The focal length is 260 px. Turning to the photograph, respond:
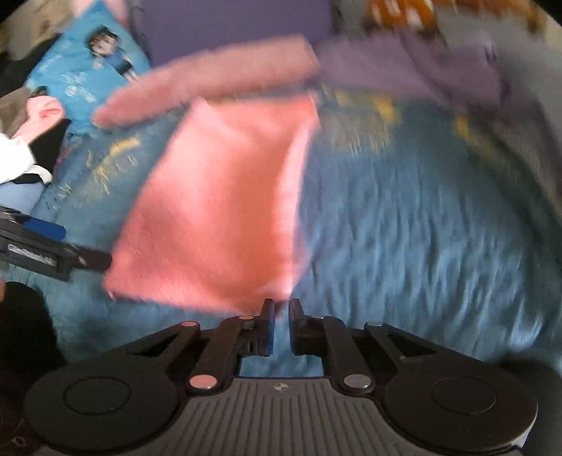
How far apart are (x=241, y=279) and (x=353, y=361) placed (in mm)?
136

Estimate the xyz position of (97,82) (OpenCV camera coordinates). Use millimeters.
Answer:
(-501, -440, 470)

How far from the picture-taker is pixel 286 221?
208 millimetres

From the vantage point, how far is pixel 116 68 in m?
0.48

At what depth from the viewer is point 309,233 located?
0.705ft

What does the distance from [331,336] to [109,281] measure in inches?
8.72

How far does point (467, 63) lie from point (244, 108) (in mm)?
334

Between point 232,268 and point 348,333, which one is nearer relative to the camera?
point 348,333

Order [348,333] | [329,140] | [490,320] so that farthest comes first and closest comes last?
[329,140]
[490,320]
[348,333]

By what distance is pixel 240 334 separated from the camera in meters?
0.09

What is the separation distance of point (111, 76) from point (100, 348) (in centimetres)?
69.7

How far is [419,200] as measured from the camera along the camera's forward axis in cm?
21.6

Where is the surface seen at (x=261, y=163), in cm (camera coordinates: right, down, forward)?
(-2.1, -8.1, 25.2)

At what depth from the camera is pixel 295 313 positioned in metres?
0.11

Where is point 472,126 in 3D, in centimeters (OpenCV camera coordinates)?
(28.2, -17.6, 27.9)

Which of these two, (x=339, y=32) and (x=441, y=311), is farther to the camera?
(x=339, y=32)

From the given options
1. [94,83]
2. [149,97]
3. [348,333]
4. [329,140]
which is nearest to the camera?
[348,333]

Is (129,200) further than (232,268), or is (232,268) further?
(129,200)

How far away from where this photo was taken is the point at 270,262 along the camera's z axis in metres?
0.19

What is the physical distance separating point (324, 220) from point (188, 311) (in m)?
0.14

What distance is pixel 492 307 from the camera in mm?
150

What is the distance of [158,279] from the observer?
0.670 feet

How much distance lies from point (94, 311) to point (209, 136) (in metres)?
0.24
